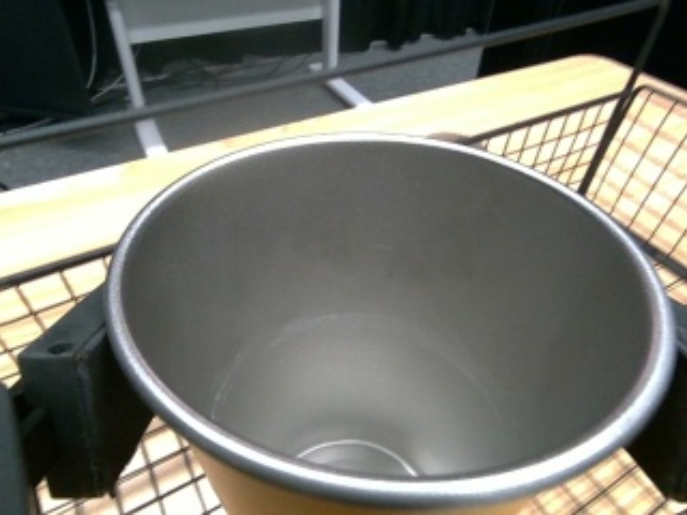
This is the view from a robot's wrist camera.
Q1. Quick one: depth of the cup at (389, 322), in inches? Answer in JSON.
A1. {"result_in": 4.8}

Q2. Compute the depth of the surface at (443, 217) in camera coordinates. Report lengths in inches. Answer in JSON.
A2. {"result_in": 3.8}

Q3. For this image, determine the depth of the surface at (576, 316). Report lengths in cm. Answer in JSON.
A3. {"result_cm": 7.9}

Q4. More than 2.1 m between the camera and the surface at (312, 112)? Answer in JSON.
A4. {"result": false}

